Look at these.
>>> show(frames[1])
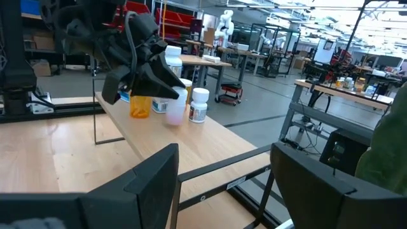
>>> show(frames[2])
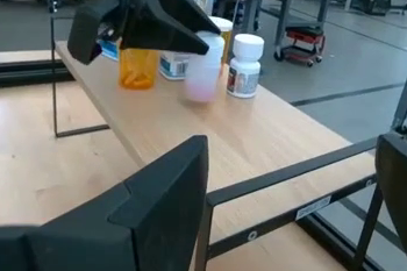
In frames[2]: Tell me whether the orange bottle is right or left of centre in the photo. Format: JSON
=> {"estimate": "left"}
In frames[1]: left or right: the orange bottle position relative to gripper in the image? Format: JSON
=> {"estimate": "left"}
